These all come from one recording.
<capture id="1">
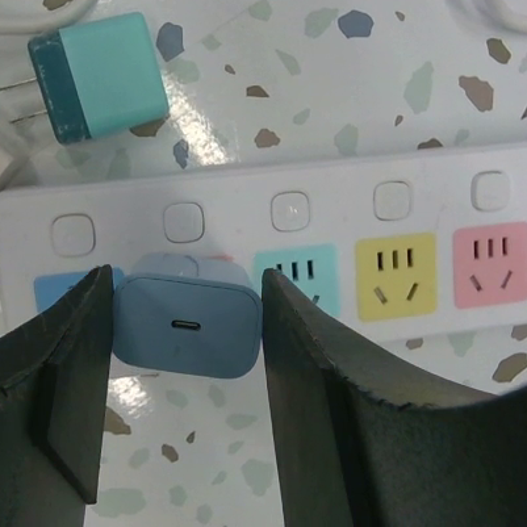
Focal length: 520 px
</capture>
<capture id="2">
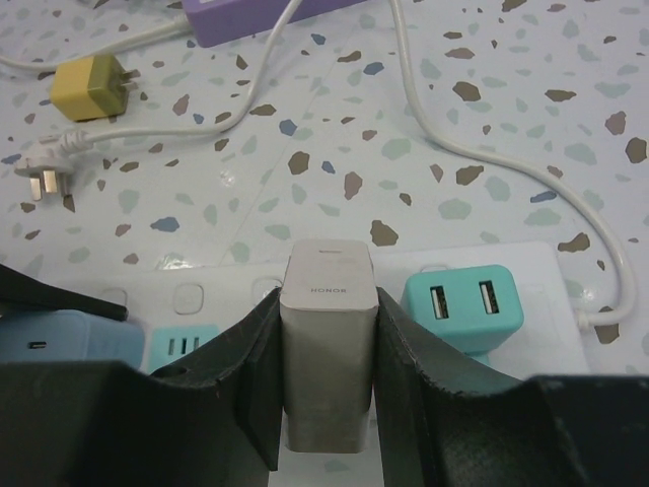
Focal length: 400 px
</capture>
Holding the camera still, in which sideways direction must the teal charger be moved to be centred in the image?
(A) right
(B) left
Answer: B
